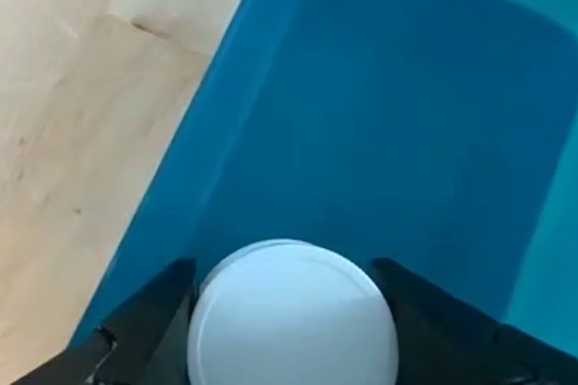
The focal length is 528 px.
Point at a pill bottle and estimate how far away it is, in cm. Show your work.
Position in the image: (291, 349)
Opposite edges: (187, 351), (396, 351)
Size in the image = 396 − 187 = 209 px
Physical size ≈ 3.2 cm
Depth = focal length × physical size / size in the image = 528 × 3.2 / 209 = 8.1 cm
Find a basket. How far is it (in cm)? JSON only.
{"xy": [441, 153], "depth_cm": 17.8}
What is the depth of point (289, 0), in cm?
17.8
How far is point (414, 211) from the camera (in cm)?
17.5
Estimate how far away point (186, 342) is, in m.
0.085
